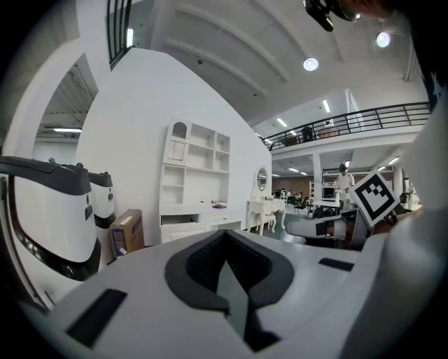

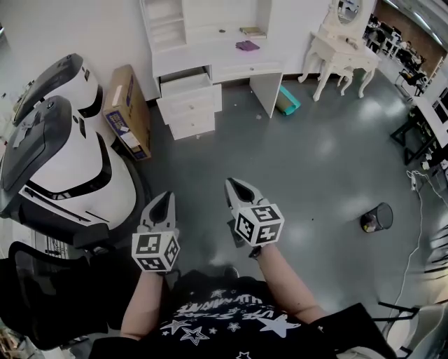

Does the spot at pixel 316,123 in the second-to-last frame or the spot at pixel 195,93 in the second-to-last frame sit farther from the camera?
The spot at pixel 316,123 in the second-to-last frame

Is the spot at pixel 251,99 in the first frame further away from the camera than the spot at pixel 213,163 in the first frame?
Yes

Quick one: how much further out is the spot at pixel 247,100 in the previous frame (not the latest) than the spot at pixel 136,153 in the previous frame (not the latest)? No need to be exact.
3.4 m

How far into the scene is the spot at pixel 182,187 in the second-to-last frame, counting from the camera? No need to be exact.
1.3 m

